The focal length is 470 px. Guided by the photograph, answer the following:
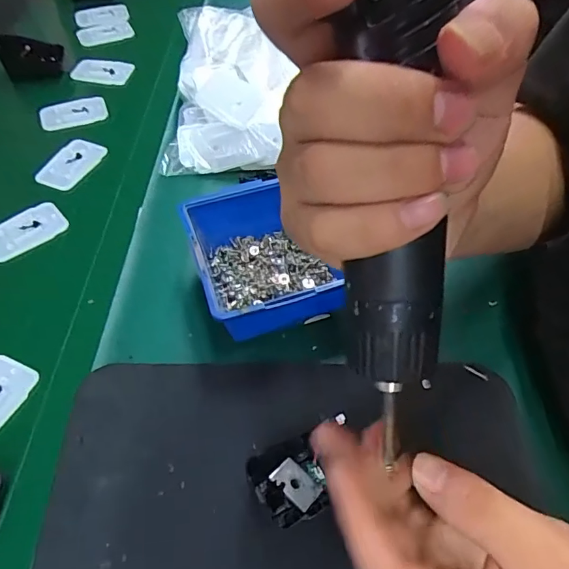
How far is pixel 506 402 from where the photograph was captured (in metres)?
0.329

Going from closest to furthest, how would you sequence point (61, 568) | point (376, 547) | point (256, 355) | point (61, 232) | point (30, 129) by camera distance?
point (376, 547) → point (61, 568) → point (256, 355) → point (61, 232) → point (30, 129)

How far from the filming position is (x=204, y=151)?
453 mm

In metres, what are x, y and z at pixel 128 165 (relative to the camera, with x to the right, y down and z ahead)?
(-0.165, -0.126, 0.502)

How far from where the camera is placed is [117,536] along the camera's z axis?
27.5 centimetres

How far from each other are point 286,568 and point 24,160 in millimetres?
553

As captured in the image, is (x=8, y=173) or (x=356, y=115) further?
(x=8, y=173)

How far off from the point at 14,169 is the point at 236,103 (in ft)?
1.063

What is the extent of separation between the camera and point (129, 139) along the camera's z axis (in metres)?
0.513

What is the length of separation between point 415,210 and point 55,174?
16.87 inches

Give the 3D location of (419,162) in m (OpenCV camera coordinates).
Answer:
(0.038, -0.034, 0.133)

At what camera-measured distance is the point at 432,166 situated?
134mm

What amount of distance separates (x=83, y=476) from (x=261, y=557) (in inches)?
4.74

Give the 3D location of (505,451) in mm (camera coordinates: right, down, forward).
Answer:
(146, 110, 313)

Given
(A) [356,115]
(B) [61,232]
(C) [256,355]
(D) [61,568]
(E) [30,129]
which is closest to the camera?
(A) [356,115]

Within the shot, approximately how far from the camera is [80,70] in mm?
568

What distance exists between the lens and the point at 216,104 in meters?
0.461

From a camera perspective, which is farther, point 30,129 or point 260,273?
point 30,129

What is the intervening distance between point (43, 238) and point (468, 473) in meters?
0.386

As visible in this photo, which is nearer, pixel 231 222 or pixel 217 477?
pixel 217 477

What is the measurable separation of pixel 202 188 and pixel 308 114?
1.075 ft

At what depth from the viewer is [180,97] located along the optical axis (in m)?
0.496

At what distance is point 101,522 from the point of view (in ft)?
0.912
